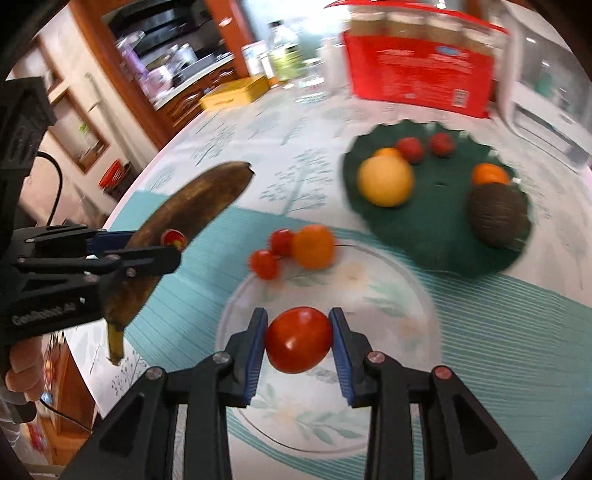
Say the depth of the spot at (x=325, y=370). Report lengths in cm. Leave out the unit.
16.2
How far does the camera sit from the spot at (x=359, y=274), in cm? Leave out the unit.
20.0
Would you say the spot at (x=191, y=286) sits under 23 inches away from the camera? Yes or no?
Yes
